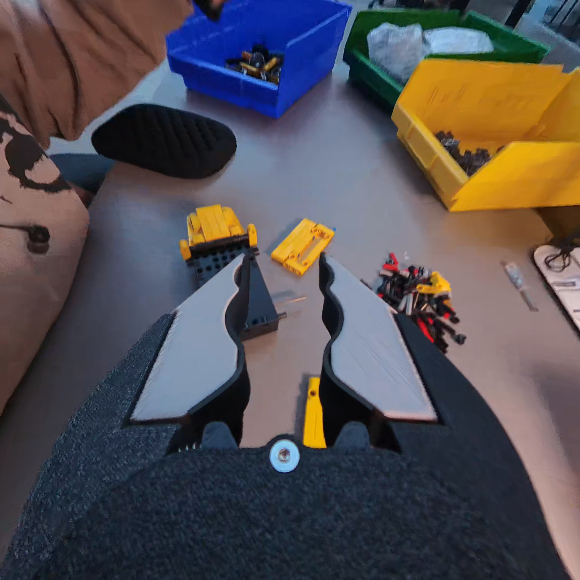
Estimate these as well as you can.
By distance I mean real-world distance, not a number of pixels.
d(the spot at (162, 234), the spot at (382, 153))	0.350 m
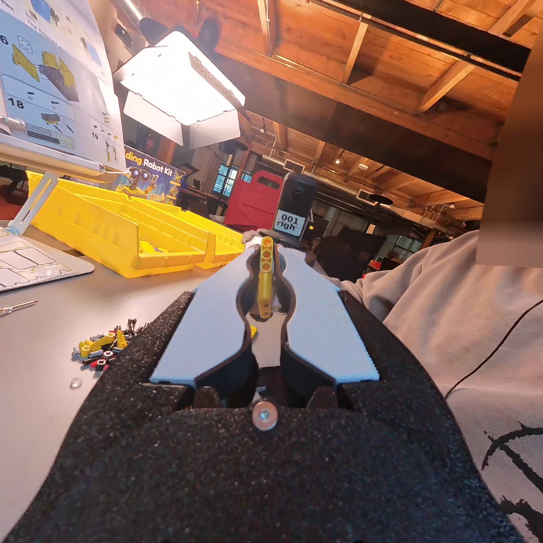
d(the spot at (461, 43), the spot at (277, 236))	3.225 m
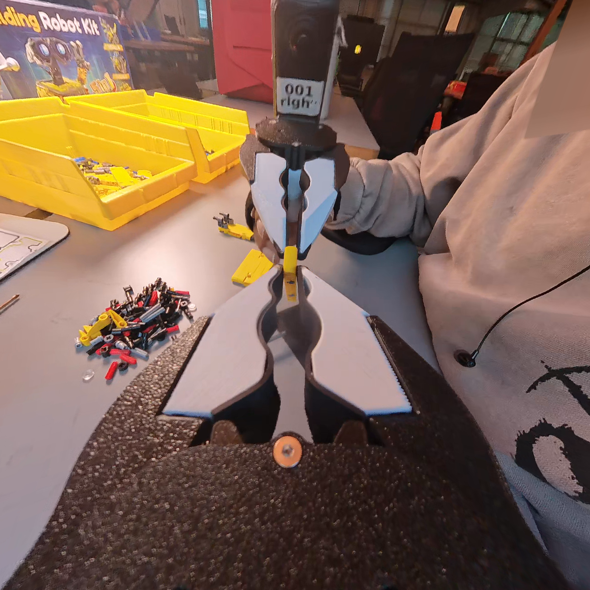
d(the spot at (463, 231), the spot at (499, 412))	0.185 m
